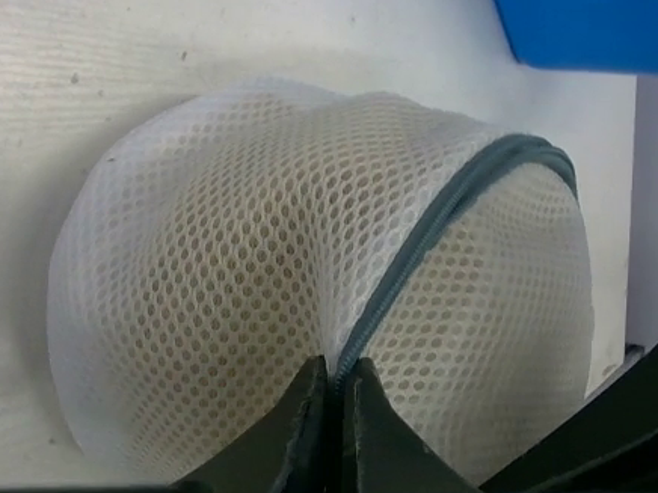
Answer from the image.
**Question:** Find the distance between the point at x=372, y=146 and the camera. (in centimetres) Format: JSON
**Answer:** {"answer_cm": 15.7}

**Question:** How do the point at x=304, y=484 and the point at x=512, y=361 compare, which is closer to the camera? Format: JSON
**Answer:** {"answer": "point at x=304, y=484"}

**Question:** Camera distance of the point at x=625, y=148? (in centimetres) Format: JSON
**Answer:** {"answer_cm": 60.2}

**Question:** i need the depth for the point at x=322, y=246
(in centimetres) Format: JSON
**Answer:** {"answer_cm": 14.7}

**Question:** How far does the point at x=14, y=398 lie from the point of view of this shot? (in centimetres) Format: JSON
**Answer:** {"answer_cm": 20.0}

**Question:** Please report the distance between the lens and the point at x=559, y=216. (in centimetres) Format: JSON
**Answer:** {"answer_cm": 17.4}

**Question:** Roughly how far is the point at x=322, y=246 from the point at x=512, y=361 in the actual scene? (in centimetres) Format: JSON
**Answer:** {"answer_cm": 6.2}

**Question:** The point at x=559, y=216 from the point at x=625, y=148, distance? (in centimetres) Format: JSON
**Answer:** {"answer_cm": 50.2}

